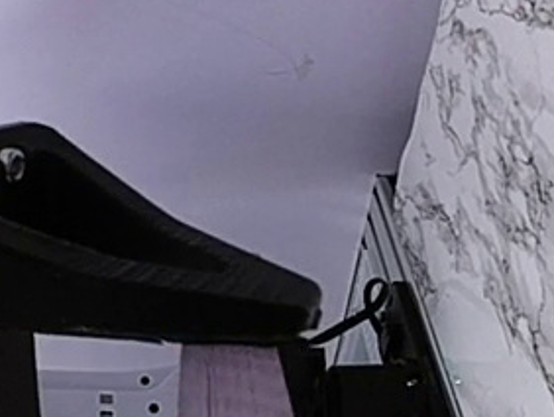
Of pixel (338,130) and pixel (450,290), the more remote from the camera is pixel (338,130).
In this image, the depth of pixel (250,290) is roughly 97 millimeters.
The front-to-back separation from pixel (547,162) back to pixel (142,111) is 251 millimeters.
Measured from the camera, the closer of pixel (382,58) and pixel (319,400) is pixel (319,400).
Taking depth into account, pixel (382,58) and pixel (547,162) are 253 millimeters apart.
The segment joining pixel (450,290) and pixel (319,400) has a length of 110 millimeters.
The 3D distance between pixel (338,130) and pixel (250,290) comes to 488 millimeters.
